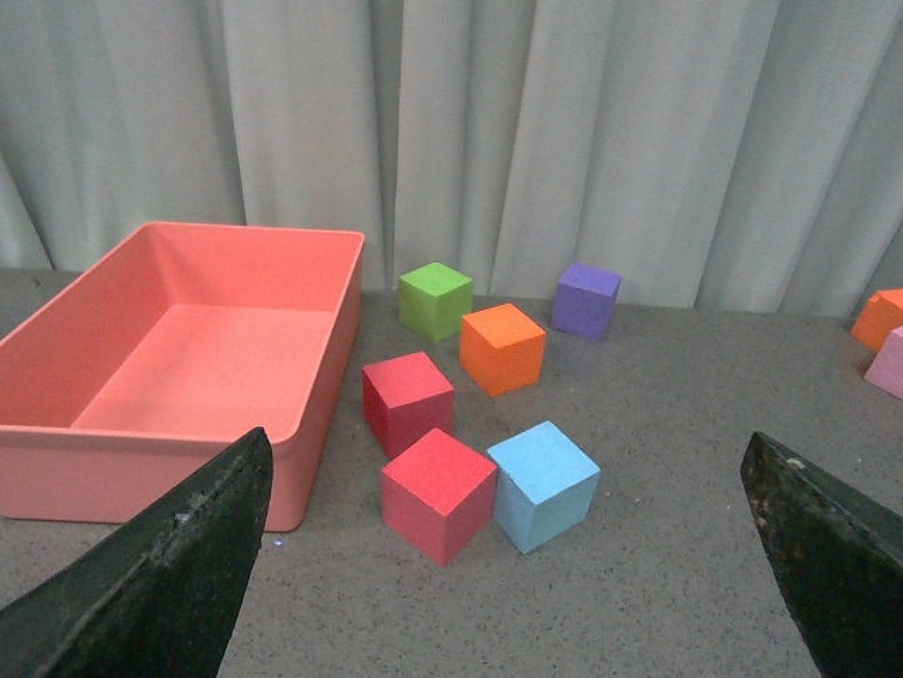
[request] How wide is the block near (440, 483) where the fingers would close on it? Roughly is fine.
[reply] 3 in
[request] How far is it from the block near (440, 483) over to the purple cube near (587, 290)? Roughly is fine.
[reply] 13 in
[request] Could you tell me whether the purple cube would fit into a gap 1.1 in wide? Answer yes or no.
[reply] No
